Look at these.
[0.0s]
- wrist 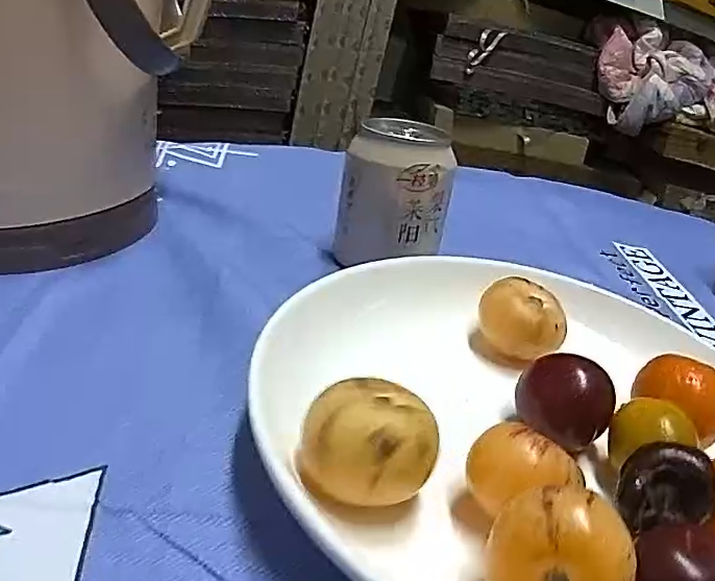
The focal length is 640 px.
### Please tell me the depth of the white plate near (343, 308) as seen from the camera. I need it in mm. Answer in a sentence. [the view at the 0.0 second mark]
The white plate near (343, 308) has a depth from the camera of 288 mm.

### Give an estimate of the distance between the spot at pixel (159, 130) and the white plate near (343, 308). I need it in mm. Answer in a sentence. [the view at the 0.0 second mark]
From the spot at pixel (159, 130) to the white plate near (343, 308) it is 1189 mm.

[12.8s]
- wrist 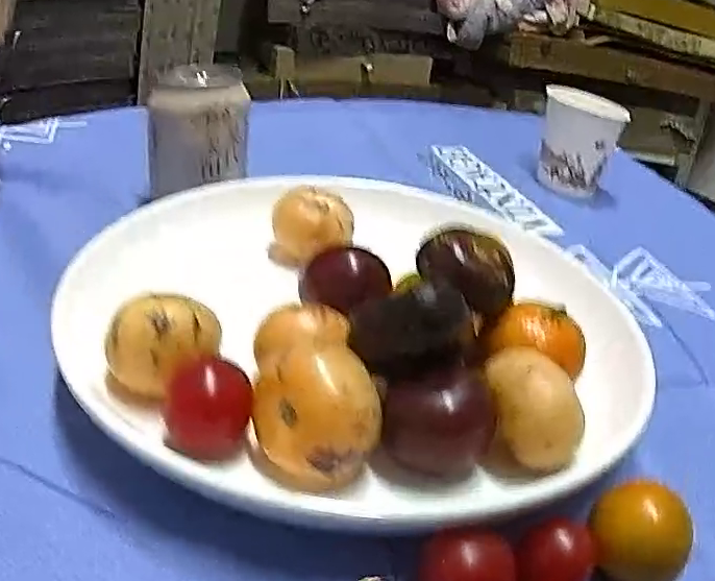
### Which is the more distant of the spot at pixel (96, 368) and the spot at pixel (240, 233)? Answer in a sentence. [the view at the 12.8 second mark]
Between the spot at pixel (96, 368) and the spot at pixel (240, 233), the greater distance from the camera belongs to the spot at pixel (240, 233).

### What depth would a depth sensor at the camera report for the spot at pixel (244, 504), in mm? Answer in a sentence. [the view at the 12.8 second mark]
The spot at pixel (244, 504) appears at a camera distance of 170 mm.

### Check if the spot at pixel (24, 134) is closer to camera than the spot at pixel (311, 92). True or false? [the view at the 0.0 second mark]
True

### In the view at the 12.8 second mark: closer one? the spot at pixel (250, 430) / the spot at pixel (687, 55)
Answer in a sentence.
From the camera's viewpoint, the closer of the spot at pixel (250, 430) and the spot at pixel (687, 55) is the spot at pixel (250, 430).

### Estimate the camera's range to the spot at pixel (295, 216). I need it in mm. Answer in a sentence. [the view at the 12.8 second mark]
The estimated depth of the spot at pixel (295, 216) from the camera is 331 mm.

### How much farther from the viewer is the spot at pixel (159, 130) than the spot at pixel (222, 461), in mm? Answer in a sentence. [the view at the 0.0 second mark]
The spot at pixel (159, 130) sits deeper in the scene than the spot at pixel (222, 461), by 1107 mm.

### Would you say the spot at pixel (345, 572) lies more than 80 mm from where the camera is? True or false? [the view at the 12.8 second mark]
True

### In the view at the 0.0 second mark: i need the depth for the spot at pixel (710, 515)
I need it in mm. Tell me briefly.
The spot at pixel (710, 515) sits 189 mm from the camera.

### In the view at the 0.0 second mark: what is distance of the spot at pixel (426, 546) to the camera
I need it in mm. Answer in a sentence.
Along the camera's viewing axis, the spot at pixel (426, 546) is 195 mm out.

